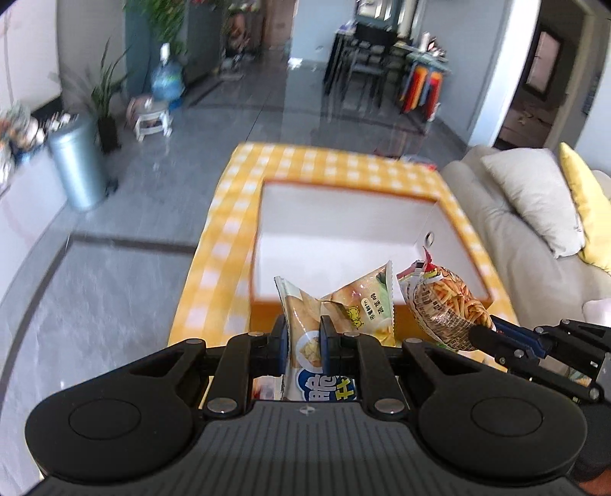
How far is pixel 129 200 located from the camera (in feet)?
3.553

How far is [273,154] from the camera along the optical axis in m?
0.675

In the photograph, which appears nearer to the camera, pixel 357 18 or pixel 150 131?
pixel 150 131

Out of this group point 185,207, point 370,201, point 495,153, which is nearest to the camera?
point 370,201

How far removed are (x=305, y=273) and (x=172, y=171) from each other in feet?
3.830

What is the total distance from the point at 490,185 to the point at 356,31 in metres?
2.196

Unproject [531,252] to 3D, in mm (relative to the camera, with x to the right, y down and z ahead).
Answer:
(589, -9, 581)

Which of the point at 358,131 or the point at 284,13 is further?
the point at 284,13

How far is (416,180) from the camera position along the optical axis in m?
0.690

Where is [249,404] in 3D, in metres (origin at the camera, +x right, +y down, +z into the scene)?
(-0.014, 0.036, 0.061)

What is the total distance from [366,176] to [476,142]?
1.998m

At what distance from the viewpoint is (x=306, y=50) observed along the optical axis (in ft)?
11.936

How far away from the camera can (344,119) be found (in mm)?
2096

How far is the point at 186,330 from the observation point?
0.334 m

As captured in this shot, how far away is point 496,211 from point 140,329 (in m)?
1.107

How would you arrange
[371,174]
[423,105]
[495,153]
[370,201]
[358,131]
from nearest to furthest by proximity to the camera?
1. [370,201]
2. [371,174]
3. [495,153]
4. [358,131]
5. [423,105]

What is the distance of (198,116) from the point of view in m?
1.806

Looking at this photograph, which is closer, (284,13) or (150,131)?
(150,131)

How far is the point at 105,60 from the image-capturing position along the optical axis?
3.927 feet

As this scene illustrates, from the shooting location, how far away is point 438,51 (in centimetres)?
222.3

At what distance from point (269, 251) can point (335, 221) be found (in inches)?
4.56

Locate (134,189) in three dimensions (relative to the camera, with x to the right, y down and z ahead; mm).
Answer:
(-810, -307, 1137)

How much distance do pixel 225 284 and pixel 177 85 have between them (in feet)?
7.055
